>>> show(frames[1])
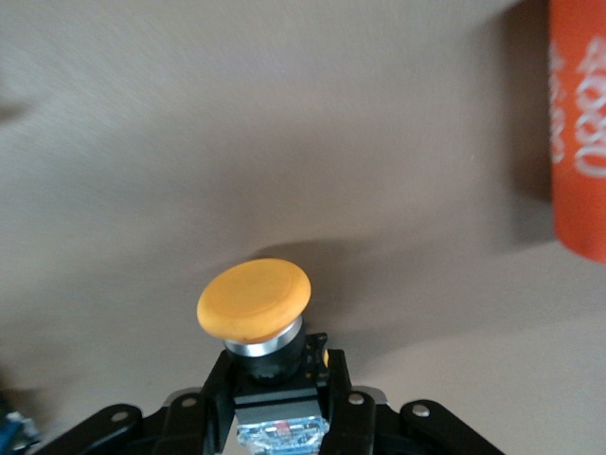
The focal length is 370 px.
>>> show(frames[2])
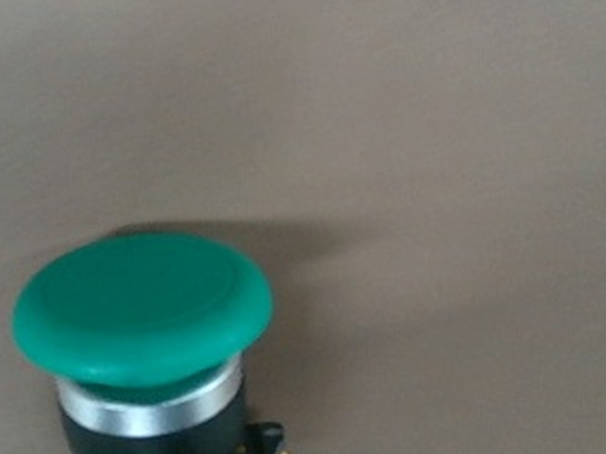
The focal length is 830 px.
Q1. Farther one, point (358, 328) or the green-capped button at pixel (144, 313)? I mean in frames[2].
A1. Point (358, 328).

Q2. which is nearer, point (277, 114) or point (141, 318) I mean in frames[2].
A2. Point (141, 318).

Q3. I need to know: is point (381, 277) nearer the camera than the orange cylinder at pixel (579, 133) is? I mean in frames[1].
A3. Nope.

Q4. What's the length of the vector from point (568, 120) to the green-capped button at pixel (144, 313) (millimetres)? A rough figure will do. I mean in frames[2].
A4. 75 mm.

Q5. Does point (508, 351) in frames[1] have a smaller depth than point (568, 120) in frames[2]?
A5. Nope.

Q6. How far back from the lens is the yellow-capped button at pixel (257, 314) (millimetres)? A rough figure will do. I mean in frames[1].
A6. 122 mm.

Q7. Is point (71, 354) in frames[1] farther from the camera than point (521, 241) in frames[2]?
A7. Yep.

